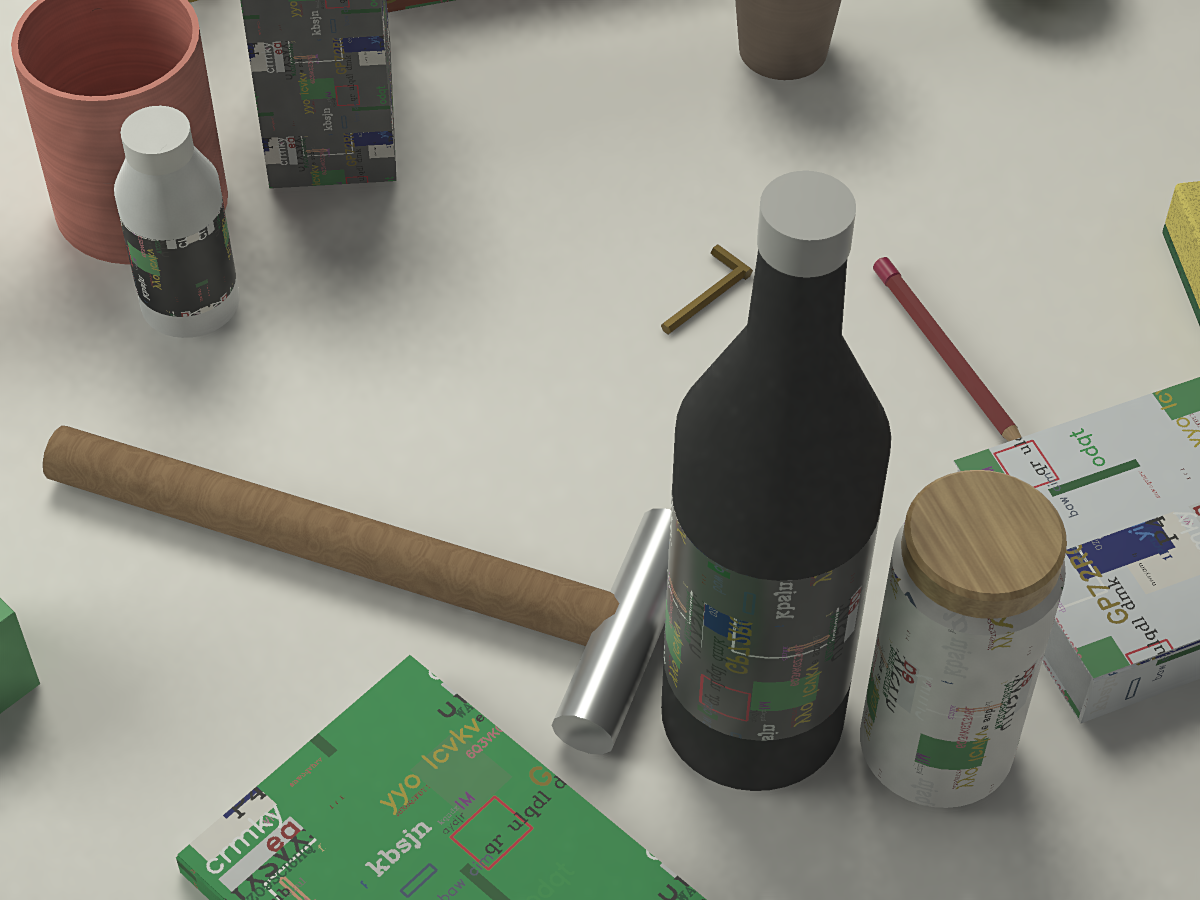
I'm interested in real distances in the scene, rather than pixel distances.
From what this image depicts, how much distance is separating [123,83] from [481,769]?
411mm

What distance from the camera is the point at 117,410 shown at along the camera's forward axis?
1.05m

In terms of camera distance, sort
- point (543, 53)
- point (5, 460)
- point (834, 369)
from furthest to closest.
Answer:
point (543, 53) → point (5, 460) → point (834, 369)

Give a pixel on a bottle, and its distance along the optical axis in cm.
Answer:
(174,226), 102.0 cm

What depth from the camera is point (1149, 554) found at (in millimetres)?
965

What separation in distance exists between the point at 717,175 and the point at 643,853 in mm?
386

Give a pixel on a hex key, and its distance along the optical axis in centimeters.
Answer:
[712,291], 109.1 centimeters

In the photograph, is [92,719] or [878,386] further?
[878,386]

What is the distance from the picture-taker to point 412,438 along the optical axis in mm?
1043

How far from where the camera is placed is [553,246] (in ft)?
3.66

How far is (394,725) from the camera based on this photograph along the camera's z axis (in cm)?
93.5

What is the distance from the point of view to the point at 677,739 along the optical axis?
0.94 m

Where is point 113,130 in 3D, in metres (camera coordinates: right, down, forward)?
(-0.219, -0.144, 1.037)

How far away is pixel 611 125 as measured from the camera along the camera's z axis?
3.829 ft

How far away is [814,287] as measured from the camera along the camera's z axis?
72.8 cm

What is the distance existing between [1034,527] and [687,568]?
0.412ft

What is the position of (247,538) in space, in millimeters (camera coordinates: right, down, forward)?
(-152, 38, 995)

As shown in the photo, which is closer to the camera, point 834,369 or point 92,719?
point 834,369

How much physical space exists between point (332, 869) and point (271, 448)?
8.76 inches
